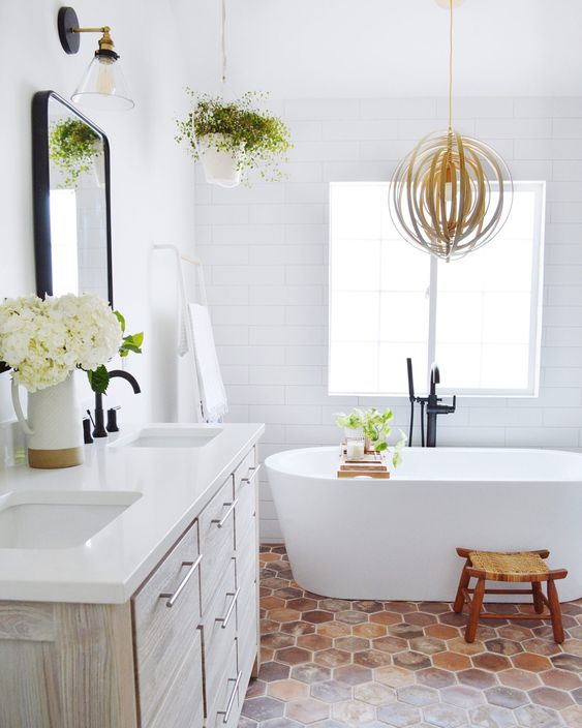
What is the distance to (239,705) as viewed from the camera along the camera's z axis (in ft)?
6.35

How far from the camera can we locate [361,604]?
3.00 metres

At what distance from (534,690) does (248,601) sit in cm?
114

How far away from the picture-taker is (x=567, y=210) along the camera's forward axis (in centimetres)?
362

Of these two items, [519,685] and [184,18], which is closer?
[519,685]

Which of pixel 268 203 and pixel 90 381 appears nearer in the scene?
pixel 90 381

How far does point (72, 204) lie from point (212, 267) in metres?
1.85

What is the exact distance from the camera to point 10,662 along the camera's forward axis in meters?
0.96

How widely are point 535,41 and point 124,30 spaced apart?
86.8 inches

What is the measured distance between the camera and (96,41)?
2.21 m

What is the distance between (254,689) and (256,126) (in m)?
2.36

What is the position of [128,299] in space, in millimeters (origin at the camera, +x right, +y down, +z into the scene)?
(-671, -267, 2516)

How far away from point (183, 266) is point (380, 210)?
132 cm

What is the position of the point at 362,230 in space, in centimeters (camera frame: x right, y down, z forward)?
(45, -85, 386)

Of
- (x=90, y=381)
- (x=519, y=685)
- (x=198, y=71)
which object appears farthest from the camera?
(x=198, y=71)

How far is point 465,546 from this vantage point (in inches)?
115

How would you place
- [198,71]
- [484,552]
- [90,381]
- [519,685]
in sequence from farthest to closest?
[198,71] > [484,552] > [519,685] > [90,381]

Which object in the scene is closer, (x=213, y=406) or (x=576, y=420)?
(x=213, y=406)

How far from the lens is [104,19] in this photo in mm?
2264

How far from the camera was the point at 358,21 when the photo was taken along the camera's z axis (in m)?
3.24

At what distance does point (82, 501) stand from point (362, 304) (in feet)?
9.19

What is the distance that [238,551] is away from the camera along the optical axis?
6.31 ft

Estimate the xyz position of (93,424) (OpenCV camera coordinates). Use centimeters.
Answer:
(-66, 20, 204)
